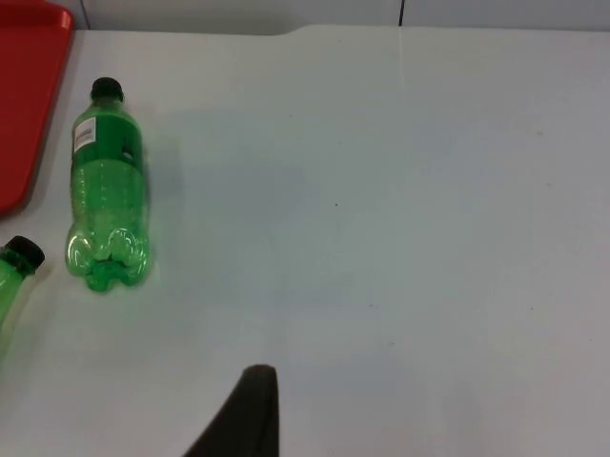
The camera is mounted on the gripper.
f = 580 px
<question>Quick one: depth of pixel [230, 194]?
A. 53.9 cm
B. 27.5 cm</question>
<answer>A</answer>
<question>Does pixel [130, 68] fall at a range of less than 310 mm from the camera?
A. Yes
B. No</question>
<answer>B</answer>
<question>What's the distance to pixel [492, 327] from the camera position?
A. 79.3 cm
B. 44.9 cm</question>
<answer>B</answer>
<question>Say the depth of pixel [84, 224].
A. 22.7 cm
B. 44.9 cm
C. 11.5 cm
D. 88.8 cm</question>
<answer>B</answer>
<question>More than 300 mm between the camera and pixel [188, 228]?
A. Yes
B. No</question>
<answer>A</answer>
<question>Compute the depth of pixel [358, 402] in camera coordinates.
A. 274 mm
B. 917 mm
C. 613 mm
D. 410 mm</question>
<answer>D</answer>
